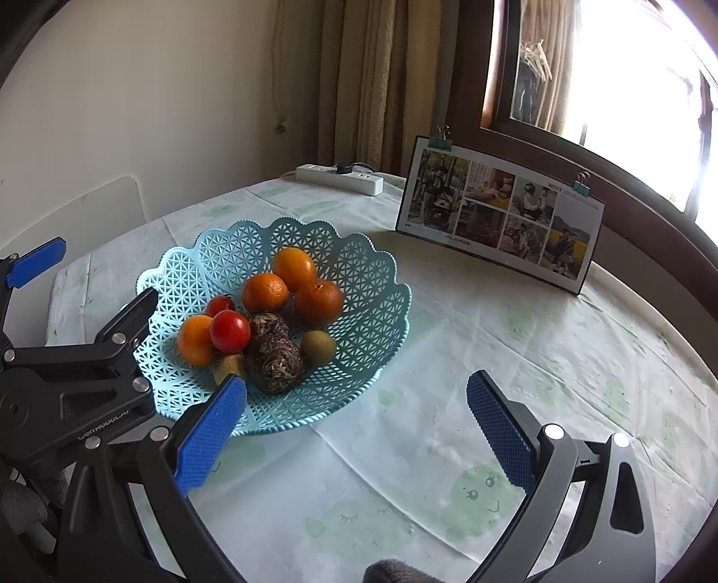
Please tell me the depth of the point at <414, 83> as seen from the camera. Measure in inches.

22.9 in

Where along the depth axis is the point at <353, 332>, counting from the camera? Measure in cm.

21.4 cm

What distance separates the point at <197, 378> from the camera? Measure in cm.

17.0 cm

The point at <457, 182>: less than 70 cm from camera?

yes

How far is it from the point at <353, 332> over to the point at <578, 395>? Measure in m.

0.221 m

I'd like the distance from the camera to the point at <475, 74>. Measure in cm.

54.2 cm

